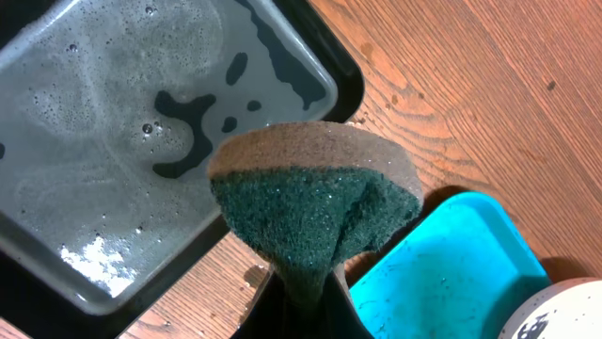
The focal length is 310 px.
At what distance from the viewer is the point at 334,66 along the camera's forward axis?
0.230 meters

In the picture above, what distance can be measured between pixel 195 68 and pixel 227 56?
0.024 metres

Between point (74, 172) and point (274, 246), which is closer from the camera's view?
point (274, 246)

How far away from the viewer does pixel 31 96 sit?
20.0 cm

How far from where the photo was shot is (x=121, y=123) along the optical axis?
0.699 feet

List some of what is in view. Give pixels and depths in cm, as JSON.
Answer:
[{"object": "sponge", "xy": [315, 203], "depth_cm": 6.8}, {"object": "black tray", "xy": [310, 56], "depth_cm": 23.5}]

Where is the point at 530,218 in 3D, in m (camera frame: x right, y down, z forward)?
(0.237, 0.050, 0.313)

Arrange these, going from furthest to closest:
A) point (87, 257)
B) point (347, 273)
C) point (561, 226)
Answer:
point (561, 226)
point (347, 273)
point (87, 257)

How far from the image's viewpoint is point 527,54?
0.943 feet

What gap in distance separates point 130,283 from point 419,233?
0.804 feet

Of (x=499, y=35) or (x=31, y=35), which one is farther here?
(x=499, y=35)

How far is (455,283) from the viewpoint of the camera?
298mm

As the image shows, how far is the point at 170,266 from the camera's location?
0.223m

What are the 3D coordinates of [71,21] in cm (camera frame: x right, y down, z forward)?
(-15.2, -9.9, 20.0)

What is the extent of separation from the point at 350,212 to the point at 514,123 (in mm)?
301

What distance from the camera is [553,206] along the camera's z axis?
1.042 ft

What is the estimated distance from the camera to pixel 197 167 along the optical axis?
22.8cm

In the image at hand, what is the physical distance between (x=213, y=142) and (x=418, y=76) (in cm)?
18.2
